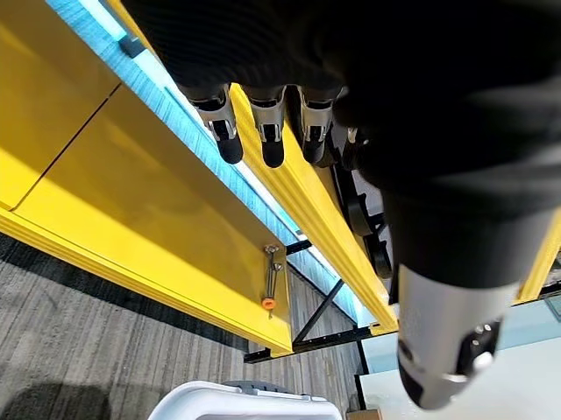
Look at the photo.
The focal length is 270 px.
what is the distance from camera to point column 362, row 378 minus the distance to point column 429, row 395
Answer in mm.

Looks like 1626 millimetres.

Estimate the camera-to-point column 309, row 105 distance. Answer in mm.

Approximately 145 millimetres.

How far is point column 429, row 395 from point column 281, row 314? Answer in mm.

~864 millimetres

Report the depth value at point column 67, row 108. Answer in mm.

About 509 millimetres.

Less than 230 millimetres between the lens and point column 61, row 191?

no

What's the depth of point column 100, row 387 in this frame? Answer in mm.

Estimated at 556 millimetres.

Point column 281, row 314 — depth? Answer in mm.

Roughly 907 millimetres from the viewpoint.

